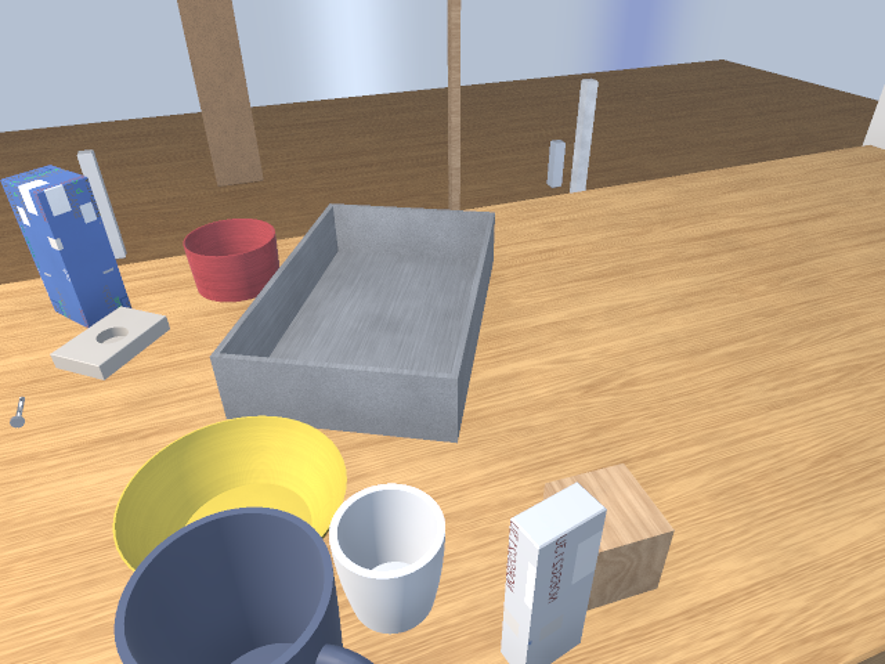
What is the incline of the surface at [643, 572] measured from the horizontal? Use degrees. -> roughly 90°
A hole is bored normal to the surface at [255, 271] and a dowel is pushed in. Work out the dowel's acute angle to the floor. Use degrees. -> roughly 3°
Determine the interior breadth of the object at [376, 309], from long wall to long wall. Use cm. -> roughly 17.1 centimeters
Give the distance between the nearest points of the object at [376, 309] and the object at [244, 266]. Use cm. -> roughly 3.7 centimeters
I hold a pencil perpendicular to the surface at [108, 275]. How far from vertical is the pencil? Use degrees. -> roughly 90°
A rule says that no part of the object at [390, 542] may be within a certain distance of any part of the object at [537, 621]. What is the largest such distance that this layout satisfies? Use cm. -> roughly 3.8 centimeters
